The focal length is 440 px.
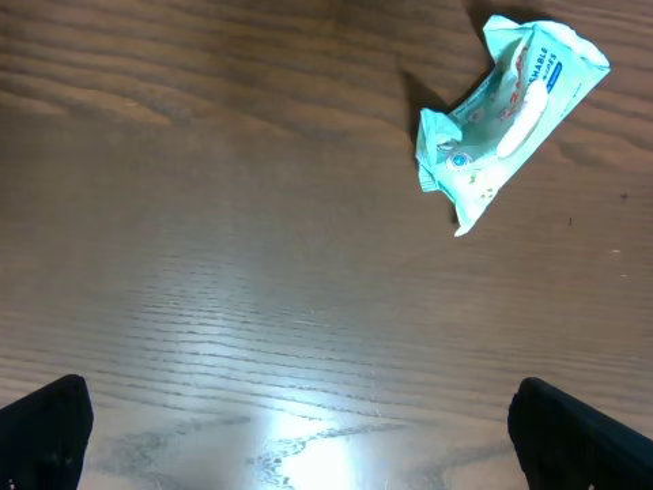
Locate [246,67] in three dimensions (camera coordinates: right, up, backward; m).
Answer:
(-0.047, 0.105, -0.259)

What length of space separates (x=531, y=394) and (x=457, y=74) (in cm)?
23.0

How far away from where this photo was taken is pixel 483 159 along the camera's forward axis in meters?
0.239

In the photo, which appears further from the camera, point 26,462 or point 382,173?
point 382,173

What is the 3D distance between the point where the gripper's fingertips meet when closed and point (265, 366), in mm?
198

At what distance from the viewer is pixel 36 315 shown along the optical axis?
264 mm

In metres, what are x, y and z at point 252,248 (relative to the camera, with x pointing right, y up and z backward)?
(-0.047, -0.002, -0.274)

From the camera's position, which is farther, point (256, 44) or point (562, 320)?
point (562, 320)

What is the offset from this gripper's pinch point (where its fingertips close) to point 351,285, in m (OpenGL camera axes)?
(0.023, 0.008, -0.189)

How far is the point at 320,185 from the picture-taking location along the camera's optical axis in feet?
0.897

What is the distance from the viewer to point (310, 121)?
26.8 centimetres

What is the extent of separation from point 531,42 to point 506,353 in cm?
19.0

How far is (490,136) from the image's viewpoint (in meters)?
0.242

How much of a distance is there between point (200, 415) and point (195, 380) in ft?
0.081

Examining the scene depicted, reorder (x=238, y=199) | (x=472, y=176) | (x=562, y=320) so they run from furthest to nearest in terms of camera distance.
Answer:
(x=562, y=320) > (x=238, y=199) > (x=472, y=176)

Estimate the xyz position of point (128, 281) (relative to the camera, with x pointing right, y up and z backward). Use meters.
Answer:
(-0.124, -0.023, -0.268)

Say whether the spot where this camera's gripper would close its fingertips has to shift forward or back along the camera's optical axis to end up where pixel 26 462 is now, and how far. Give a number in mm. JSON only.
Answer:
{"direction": "back", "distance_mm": 21}

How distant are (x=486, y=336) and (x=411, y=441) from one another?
87 mm

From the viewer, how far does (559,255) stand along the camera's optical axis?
0.297m

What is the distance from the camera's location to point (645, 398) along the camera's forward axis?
12.50 inches

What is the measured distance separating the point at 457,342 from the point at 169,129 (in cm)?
22.7

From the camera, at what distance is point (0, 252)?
0.842 ft

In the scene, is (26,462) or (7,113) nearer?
(26,462)

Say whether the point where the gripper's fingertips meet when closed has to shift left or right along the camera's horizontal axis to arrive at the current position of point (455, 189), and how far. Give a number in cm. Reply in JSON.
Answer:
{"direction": "right", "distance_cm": 7.8}

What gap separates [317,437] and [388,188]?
0.561ft

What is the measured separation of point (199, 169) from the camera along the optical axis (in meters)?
0.264

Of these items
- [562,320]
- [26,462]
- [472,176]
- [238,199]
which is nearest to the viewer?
[26,462]
